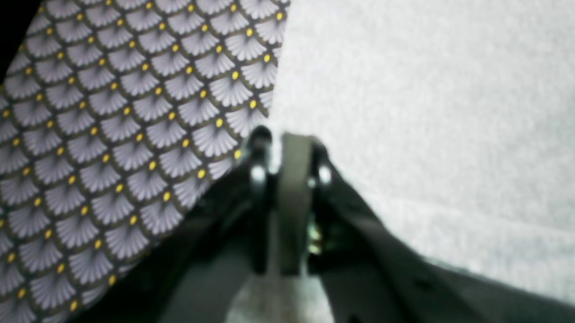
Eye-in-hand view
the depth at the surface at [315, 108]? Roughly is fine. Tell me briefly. 0.24 metres, roughly.
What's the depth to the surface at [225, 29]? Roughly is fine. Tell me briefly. 0.27 metres from the camera.
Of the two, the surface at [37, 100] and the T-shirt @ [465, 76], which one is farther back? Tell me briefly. I think the surface at [37, 100].
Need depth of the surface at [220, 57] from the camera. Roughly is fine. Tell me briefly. 0.26 metres, roughly.
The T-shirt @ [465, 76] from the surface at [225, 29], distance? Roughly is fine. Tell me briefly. roughly 0.18 metres
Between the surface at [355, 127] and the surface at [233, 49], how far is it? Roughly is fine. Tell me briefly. 0.11 metres
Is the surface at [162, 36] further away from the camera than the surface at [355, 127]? yes
